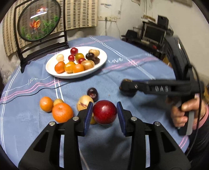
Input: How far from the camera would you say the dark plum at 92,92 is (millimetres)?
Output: 182 millimetres
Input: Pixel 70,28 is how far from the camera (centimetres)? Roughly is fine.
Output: 79 centimetres
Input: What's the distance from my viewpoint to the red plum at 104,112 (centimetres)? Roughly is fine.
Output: 11 centimetres
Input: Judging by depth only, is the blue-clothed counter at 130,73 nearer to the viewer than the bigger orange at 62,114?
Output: no
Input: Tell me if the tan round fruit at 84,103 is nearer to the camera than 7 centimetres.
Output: no
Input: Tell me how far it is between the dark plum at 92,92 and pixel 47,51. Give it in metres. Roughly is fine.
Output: 0.46 metres
